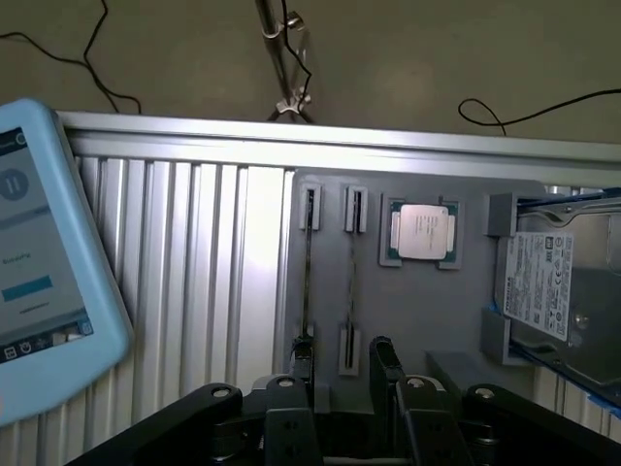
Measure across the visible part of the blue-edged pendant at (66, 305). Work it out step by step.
Physical size ≈ 20.2 cm
Edges: (66, 138), (66, 401)
Size in pixels = 401 - 138 = 263 px
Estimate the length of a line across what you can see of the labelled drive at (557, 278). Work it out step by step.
Physical size ≈ 10.5 cm
Edges: (557, 198), (557, 372)
Size in pixels = 372 - 198 = 174 px
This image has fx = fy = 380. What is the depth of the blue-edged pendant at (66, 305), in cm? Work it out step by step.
Distance from the camera = focal length * physical size / size in pixels = 380 * 20.2 / 263 = 29.2 cm
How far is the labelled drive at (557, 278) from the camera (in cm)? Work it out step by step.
Distance from the camera = focal length * physical size / size in pixels = 380 * 10.5 / 174 = 22.9 cm
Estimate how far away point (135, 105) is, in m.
1.177
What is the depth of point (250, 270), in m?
0.321
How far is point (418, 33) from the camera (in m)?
1.175
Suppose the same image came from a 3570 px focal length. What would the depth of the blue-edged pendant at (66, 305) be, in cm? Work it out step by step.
Distance from the camera = focal length * physical size / size in pixels = 3570 * 20.2 / 263 = 274.2 cm
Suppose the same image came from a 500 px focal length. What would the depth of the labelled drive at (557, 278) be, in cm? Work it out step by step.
Distance from the camera = focal length * physical size / size in pixels = 500 * 10.5 / 174 = 30.2 cm
